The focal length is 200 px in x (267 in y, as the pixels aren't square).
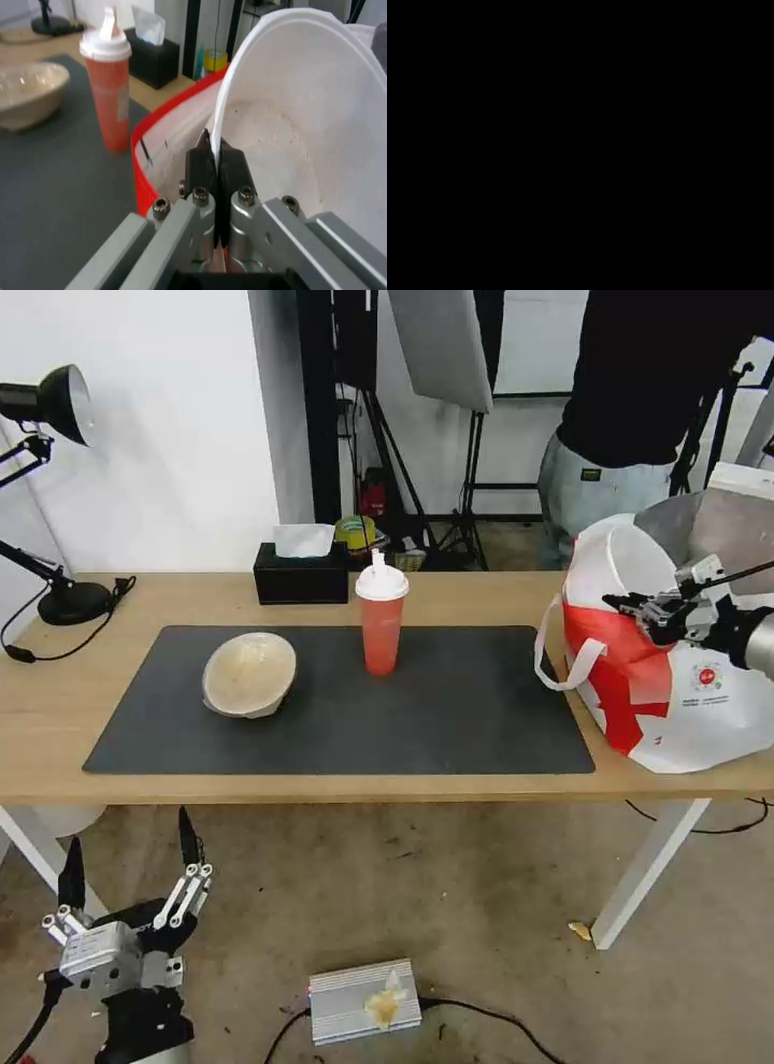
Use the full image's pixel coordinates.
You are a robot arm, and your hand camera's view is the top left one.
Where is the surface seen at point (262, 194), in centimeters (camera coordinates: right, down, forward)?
(6.9, 3.8, 19.8)

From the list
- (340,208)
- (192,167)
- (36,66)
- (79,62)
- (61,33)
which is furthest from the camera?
(61,33)

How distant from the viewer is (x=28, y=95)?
50.8 cm

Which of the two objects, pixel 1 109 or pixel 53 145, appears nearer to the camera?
pixel 1 109

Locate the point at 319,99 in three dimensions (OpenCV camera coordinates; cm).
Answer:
(12.5, -3.4, 19.5)

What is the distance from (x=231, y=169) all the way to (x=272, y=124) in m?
0.126

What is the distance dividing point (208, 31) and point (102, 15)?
527 millimetres

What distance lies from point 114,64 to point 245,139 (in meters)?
0.273

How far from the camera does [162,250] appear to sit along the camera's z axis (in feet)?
0.209

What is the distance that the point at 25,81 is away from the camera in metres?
0.510

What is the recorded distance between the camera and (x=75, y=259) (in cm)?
31.4

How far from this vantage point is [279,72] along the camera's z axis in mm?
187

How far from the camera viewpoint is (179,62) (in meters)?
0.945

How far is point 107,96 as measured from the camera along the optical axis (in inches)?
14.93

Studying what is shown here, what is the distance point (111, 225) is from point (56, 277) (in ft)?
0.312

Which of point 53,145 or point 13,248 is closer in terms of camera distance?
point 13,248

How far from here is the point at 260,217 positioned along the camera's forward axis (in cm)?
8.0
